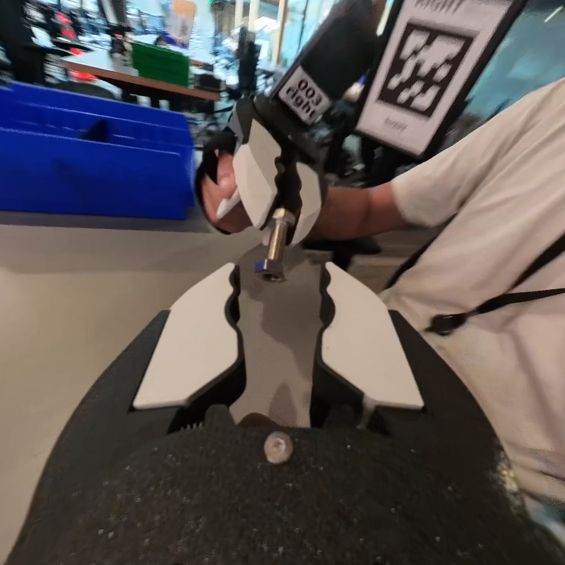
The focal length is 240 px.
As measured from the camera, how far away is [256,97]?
0.612ft

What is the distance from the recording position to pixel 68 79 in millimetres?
1952

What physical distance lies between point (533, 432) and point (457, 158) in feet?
1.204

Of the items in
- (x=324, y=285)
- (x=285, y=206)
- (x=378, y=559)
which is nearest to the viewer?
(x=378, y=559)

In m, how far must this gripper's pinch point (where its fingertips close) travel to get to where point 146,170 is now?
0.264

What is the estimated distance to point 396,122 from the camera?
2.025ft

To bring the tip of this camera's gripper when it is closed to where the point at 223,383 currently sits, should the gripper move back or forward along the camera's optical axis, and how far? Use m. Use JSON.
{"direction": "back", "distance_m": 0.076}

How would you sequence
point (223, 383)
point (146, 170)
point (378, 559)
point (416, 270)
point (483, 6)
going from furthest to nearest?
point (483, 6) → point (416, 270) → point (146, 170) → point (223, 383) → point (378, 559)

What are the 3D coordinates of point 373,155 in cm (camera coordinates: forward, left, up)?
(244.5, -93.6, 131.3)

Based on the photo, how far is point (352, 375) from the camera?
0.222 ft

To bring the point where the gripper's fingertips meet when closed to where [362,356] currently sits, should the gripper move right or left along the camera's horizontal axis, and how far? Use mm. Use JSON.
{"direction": "right", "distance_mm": 26}

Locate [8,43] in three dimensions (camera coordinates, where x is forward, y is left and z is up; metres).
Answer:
(1.304, 1.504, 1.317)

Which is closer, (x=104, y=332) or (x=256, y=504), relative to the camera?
(x=256, y=504)

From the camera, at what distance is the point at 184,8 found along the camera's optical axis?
175.2 centimetres

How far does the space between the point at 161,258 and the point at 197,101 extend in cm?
168.2

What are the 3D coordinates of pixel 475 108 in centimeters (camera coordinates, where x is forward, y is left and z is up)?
(324.4, -263.6, 238.6)

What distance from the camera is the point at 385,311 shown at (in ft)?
0.298

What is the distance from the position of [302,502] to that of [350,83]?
25.0 cm

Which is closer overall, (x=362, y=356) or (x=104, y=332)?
(x=362, y=356)

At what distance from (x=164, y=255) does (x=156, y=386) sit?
27.6cm

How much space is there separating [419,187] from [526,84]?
4380 millimetres

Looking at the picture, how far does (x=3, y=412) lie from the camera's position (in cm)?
16.6

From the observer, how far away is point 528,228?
11.25 inches

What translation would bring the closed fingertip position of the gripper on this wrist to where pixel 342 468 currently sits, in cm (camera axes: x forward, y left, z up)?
(-9.7, -1.3, -4.6)

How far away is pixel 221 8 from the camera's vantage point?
4024 mm

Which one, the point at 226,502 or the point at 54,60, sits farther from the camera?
the point at 54,60

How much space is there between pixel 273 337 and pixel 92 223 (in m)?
0.294
